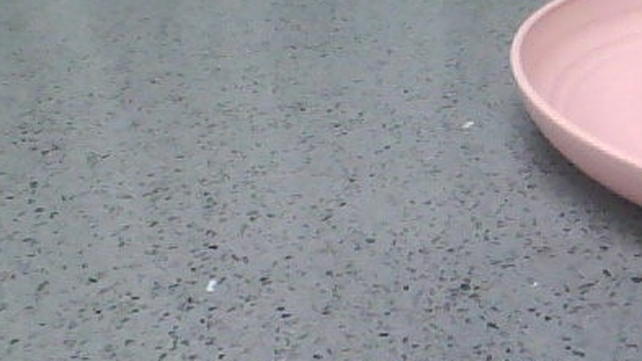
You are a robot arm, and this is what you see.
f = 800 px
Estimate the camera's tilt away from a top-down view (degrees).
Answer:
60°
